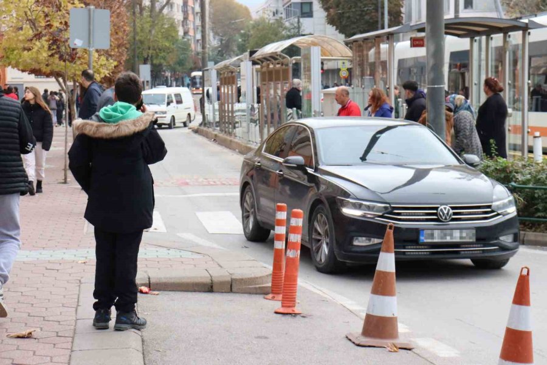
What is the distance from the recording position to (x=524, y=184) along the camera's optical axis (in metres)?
11.9

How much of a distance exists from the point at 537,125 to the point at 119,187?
20031 millimetres

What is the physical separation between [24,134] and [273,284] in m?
2.40

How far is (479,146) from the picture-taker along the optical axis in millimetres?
13531

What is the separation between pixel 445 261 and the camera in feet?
33.3

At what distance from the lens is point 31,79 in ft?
258

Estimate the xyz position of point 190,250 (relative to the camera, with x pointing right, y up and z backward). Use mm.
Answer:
(-826, -680, -9648)

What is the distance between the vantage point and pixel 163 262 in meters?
8.91

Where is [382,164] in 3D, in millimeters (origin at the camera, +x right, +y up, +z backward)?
(1115, 183, -9906)

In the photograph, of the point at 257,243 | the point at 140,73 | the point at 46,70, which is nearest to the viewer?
the point at 257,243

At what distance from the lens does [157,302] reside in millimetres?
7469

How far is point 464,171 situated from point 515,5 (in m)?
46.1

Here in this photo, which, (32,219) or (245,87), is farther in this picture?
(245,87)

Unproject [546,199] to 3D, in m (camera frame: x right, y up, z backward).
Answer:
(3.24, -0.20, -11.51)

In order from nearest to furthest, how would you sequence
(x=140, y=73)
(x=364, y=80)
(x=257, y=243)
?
(x=257, y=243), (x=364, y=80), (x=140, y=73)

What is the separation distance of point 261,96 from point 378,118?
1602 centimetres

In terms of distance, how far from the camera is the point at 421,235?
8.83m

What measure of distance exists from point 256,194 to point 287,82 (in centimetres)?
1228

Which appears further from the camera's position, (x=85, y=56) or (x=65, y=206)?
(x=85, y=56)

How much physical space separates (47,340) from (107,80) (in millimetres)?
35480

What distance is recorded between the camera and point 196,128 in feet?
148

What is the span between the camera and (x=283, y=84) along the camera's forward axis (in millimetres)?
23984

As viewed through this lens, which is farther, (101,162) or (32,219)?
(32,219)
